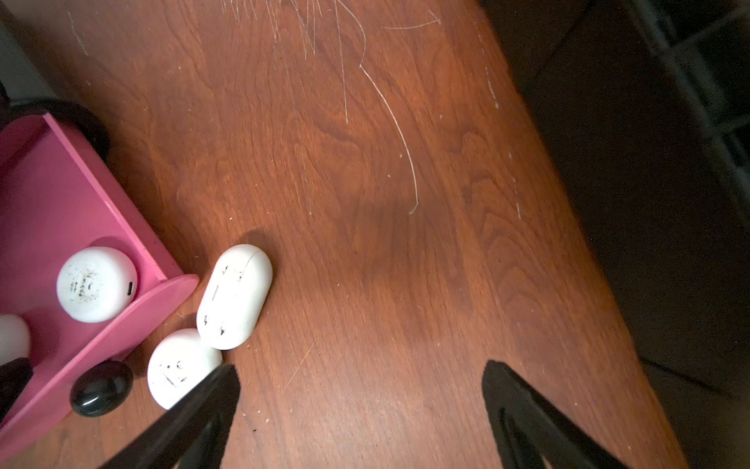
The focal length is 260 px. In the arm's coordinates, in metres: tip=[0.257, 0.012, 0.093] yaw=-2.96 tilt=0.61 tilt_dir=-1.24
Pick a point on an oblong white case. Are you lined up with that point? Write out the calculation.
Oblong white case: at (234, 296)
Where the gripper would land if lowered straight down: (379, 329)
Gap right in the image: about -0.092 m
Gap up in the image: about 0.021 m
Image right, in the arm's axes = (cos(yaw), sin(yaw)) = (cos(-2.96), sin(-2.96)) = (-0.984, -0.181)
Image up, in the arm's axes = (-sin(yaw), cos(yaw)) = (0.181, -0.984)
Move = gap right * image right + gap up * image up = -0.092 * (-0.984, -0.181) + 0.021 * (0.181, -0.984) = (0.094, -0.004) m
Goal = tip + move = (0.257, 0.012) + (0.094, -0.004) = (0.351, 0.008) m
Distance to move = sqrt(0.094^2 + (-0.004)^2) = 0.094 m
Lined up (within 0.02 m)? 0.094 >= 0.02, so no
